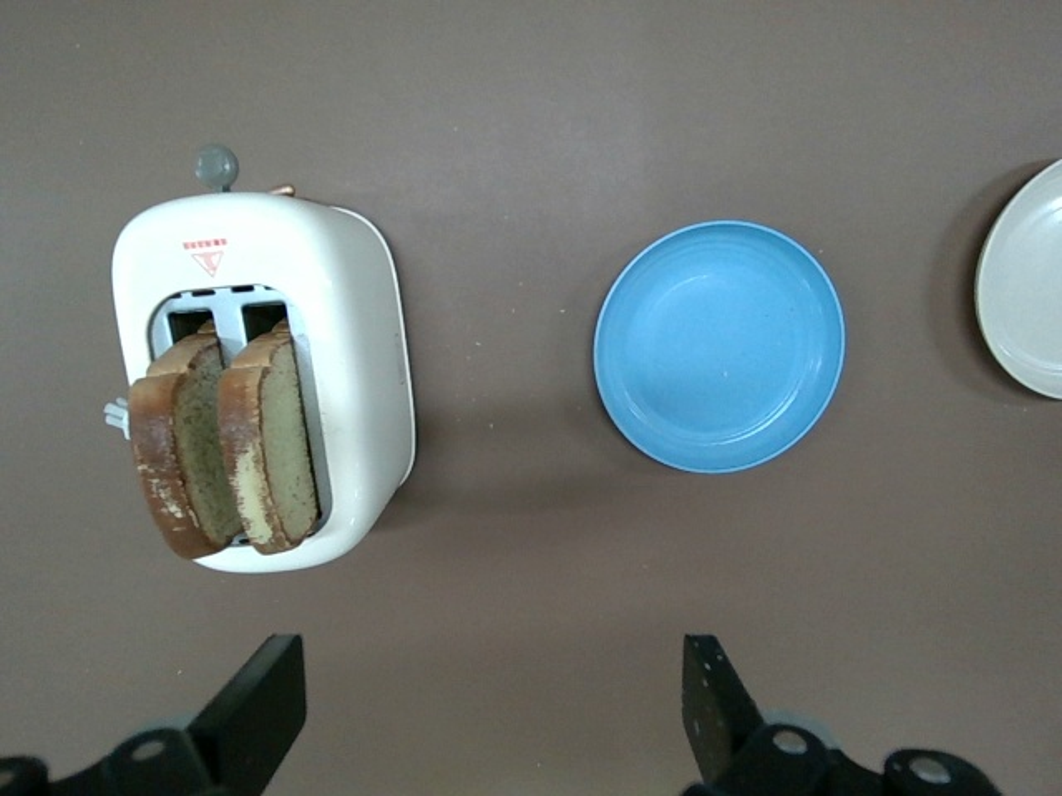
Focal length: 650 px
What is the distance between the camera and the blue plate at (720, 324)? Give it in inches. 20.4 in
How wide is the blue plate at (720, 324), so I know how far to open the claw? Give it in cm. 19.7 cm
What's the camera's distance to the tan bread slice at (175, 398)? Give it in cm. 30.3 cm
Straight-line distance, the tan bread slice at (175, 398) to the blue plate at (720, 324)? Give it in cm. 39.0 cm
